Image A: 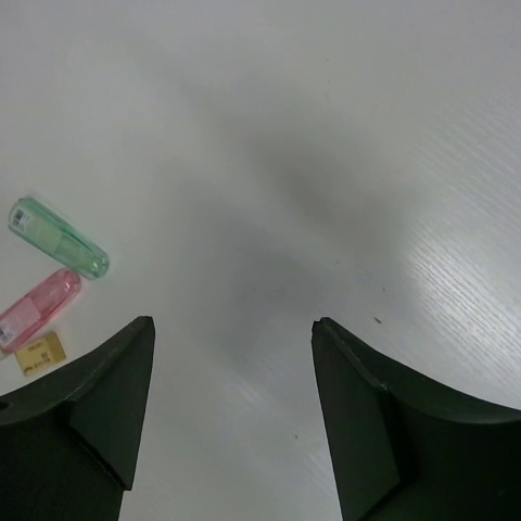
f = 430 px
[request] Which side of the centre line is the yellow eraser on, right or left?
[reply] Left.
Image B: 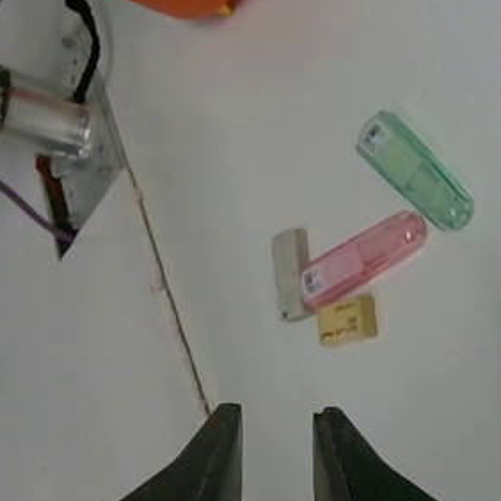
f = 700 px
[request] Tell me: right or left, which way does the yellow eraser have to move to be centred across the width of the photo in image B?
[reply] Left.
